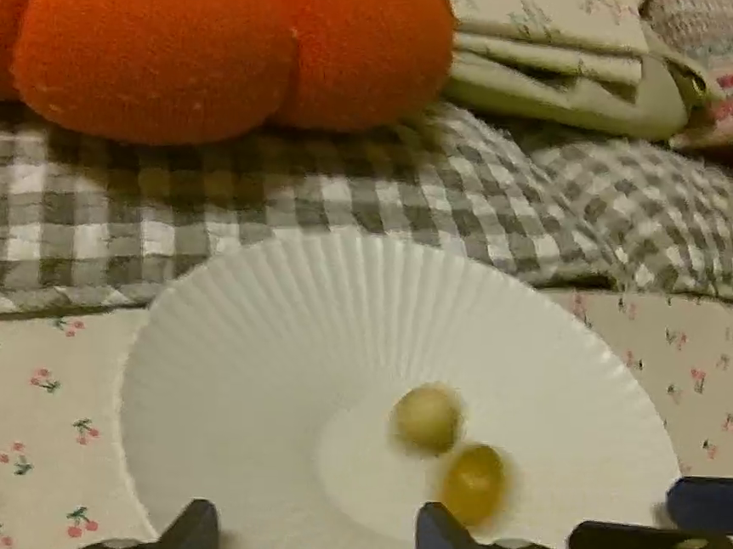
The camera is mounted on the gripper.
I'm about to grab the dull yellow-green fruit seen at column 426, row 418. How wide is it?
2.6 cm

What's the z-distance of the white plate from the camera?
24.5 cm

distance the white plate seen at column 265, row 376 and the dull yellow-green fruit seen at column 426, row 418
6.4 cm

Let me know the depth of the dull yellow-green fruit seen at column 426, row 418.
23.9 cm

